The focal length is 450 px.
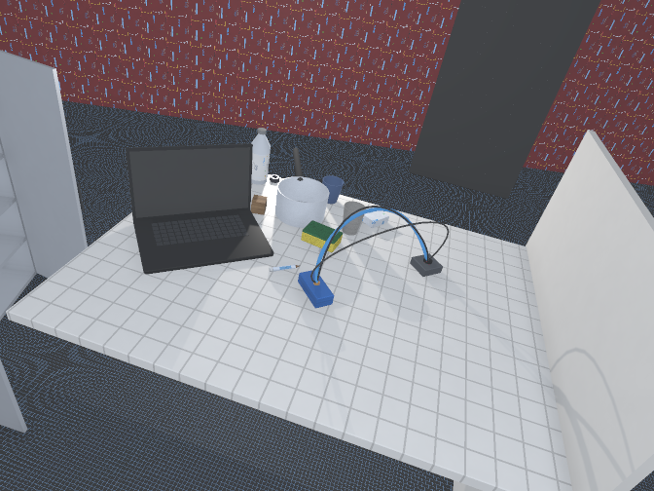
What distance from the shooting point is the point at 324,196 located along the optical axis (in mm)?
1504

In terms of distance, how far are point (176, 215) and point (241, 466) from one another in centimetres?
87.1

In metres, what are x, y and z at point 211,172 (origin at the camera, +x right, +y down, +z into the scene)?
(-0.346, -0.218, 1.335)

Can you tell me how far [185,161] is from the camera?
1282 millimetres

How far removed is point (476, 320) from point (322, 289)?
0.429 meters

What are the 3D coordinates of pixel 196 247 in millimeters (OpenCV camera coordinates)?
(-368, 6, 1250)

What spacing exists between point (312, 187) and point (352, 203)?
6.54 inches

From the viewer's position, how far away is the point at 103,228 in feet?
7.895

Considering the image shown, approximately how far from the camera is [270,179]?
5.435 feet

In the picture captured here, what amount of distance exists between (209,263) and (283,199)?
328mm

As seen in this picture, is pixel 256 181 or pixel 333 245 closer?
pixel 333 245

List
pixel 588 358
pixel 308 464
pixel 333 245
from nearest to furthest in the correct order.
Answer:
pixel 588 358 → pixel 333 245 → pixel 308 464

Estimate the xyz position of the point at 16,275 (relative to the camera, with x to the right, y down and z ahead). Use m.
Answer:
(-1.415, 0.134, 2.002)

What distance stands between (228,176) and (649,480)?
6.348 feet

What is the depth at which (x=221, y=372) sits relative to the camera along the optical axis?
3.112ft

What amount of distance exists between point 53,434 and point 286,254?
1.022m

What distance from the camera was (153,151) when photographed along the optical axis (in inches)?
48.41

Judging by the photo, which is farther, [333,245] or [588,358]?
[333,245]

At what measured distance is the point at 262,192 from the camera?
5.183 ft

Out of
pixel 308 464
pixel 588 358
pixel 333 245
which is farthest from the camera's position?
pixel 308 464

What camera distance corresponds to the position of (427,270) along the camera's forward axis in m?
1.330

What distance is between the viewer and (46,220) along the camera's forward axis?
1822 millimetres
